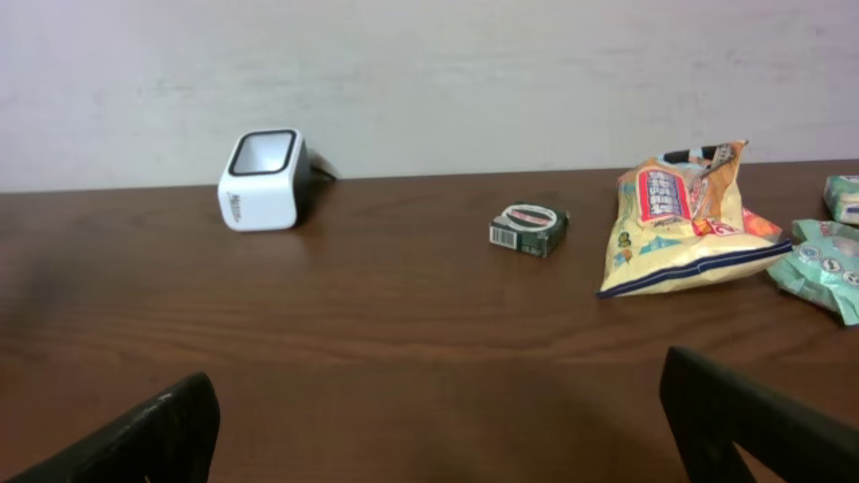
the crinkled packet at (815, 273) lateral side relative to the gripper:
right
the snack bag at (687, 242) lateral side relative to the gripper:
right
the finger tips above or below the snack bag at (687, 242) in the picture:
below
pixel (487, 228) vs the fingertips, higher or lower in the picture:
higher
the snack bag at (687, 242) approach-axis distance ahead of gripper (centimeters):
24.5
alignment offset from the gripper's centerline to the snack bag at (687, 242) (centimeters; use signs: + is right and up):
(20.9, -7.5)
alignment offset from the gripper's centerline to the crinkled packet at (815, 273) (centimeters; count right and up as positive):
(29.7, -8.9)
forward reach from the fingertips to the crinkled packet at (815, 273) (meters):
0.220
